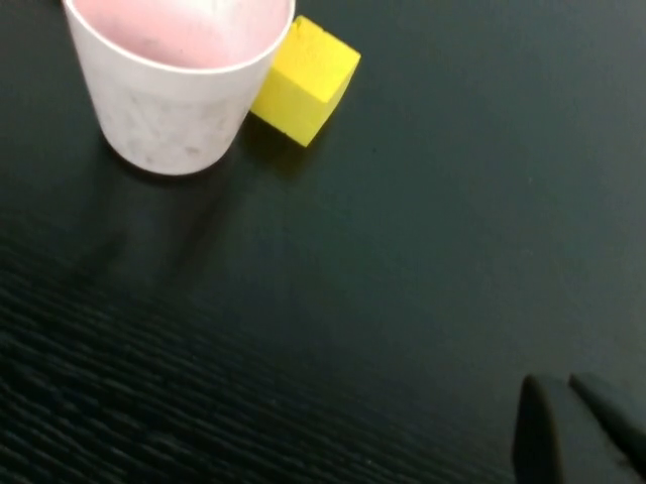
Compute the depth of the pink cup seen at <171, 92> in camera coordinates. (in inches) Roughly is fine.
8 in
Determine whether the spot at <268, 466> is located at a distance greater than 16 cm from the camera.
yes
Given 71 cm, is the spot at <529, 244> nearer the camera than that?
yes
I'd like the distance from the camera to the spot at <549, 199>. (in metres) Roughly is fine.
0.35 m
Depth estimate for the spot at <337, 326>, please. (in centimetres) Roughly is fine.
28 cm
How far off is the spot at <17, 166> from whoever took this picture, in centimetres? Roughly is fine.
26 cm
